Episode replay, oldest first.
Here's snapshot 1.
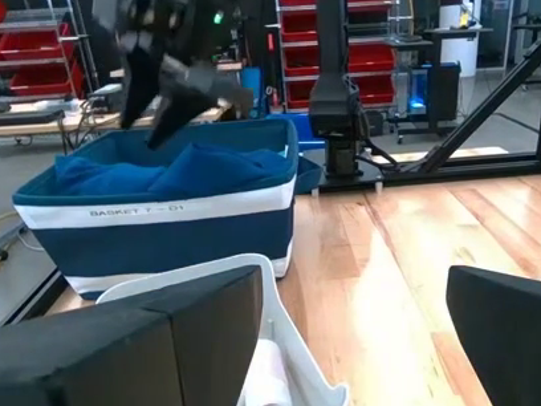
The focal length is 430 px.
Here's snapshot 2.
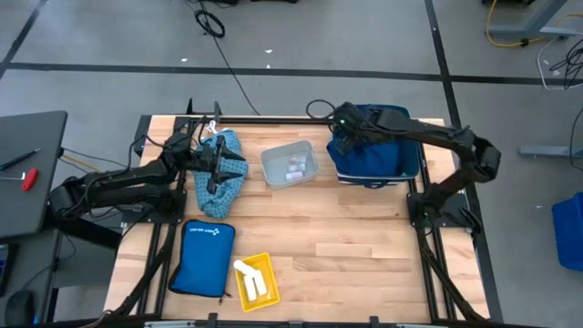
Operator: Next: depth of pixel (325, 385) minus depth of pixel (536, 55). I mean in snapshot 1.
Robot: roughly -14.5 inches
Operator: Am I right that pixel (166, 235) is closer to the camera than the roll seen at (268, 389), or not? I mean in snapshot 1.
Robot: no
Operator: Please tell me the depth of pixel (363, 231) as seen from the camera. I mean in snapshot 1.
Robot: roughly 22.6 inches
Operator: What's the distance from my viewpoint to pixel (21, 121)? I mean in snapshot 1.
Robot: roughly 80.5 inches
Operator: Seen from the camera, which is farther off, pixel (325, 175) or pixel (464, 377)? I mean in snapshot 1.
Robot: pixel (325, 175)
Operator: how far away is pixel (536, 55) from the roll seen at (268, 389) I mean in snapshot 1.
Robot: roughly 25.3 inches
